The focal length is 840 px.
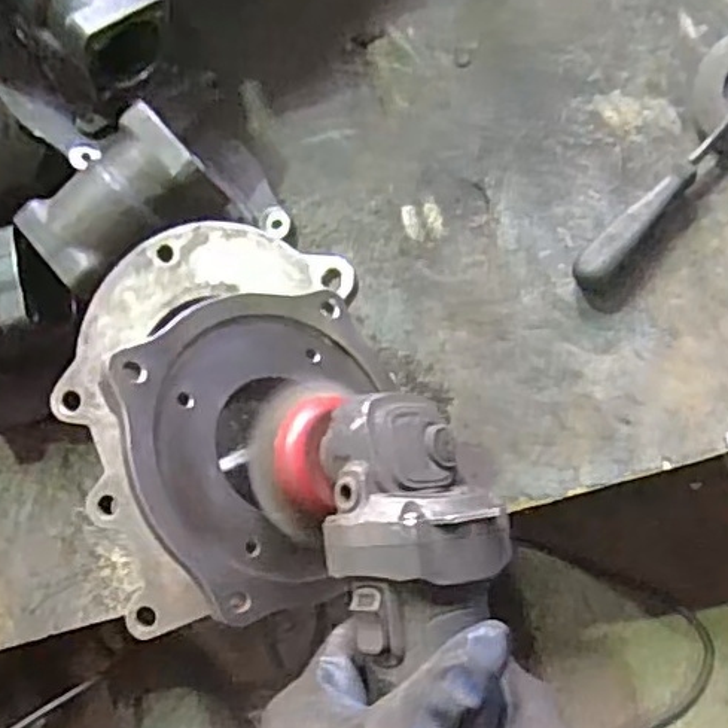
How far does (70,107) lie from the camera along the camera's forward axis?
68.9cm

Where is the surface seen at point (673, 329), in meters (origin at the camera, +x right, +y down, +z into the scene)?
(0.226, -0.023, 0.612)

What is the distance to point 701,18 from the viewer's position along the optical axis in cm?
66.2

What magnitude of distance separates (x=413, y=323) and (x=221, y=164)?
199mm

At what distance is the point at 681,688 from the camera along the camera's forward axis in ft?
2.25

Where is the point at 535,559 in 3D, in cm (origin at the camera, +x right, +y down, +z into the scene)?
(15.1, 17.2, 71.4)

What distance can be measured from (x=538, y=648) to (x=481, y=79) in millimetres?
470

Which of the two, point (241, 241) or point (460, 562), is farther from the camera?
point (241, 241)

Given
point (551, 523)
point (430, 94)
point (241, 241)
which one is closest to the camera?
point (241, 241)

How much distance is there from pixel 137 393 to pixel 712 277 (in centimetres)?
43.0

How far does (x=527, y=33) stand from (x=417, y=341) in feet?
0.82

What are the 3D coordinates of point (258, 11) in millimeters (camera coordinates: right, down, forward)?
(-83, -277, 738)

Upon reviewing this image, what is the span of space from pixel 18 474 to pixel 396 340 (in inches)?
12.98

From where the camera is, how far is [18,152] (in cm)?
65.7

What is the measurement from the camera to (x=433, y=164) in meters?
0.68

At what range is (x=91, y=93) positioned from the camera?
2.157 ft

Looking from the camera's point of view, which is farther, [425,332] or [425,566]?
[425,332]

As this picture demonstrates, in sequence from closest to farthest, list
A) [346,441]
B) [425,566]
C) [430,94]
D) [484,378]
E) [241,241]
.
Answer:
[425,566] → [346,441] → [241,241] → [484,378] → [430,94]

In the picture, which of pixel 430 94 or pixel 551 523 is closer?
pixel 430 94

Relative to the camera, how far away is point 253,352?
1.432ft

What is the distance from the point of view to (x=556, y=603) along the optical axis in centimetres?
71.0

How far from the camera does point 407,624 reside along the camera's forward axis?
34.1 centimetres

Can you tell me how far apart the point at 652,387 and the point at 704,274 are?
0.299ft
